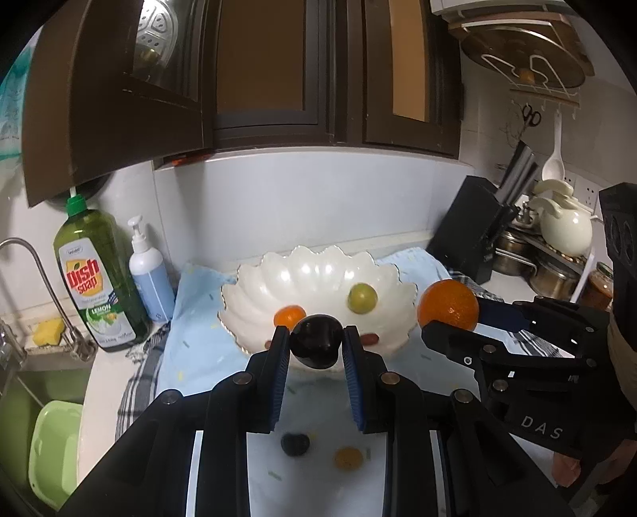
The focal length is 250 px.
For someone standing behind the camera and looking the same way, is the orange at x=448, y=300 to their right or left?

right

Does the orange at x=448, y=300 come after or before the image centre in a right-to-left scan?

before

